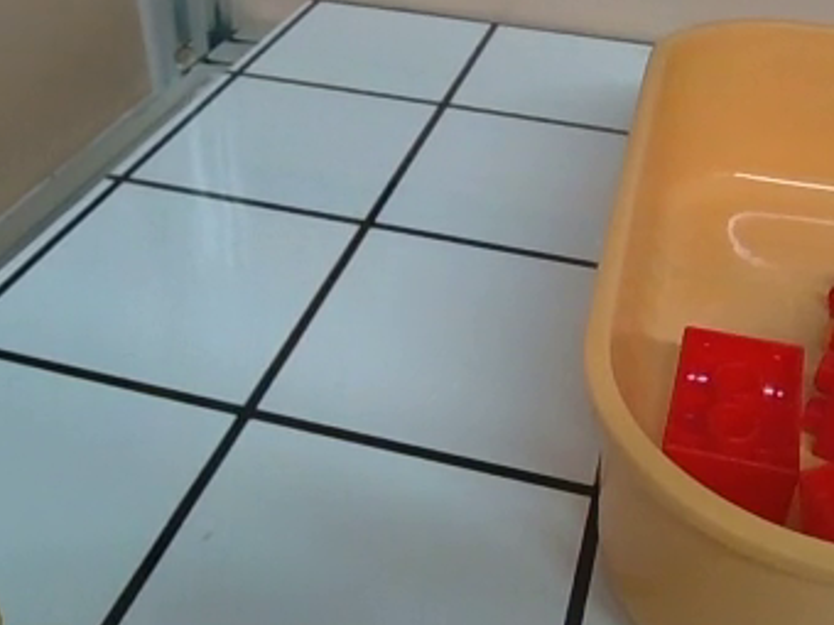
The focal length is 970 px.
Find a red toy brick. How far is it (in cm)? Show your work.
Location: (729, 435)
Edge pixels: (671, 412), (798, 436)
Size in pixels = sqrt((798 - 671)^2 + (436 - 412)^2) = 129 px
Actual size: about 3.1 cm
Depth = focal length * actual size / size in pixels = 970 * 3.1 / 129 = 23.3 cm
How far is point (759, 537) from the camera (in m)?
0.161
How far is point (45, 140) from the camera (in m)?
0.443
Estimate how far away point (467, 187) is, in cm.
37.2
